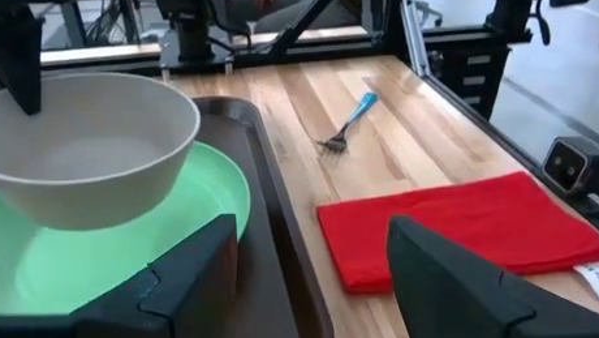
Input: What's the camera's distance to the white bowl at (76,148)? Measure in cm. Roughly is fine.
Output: 36 centimetres
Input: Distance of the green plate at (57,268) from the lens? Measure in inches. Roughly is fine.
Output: 14 inches
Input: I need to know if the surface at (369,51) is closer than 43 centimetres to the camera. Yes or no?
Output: no
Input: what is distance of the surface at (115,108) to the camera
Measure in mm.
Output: 376 millimetres
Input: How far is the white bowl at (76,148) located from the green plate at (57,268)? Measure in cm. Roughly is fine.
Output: 11 centimetres
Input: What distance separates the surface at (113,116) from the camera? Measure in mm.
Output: 377 millimetres
